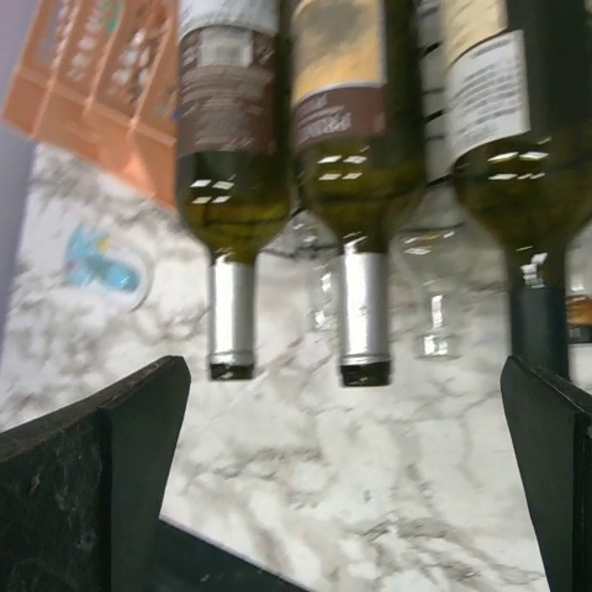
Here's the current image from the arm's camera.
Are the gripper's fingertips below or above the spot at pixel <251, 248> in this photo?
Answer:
Below
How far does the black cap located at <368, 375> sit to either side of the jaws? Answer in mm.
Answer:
7 millimetres to the right
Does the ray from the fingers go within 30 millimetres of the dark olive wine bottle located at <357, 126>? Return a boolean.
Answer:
True
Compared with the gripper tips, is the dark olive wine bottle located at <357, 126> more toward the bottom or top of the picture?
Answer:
Top
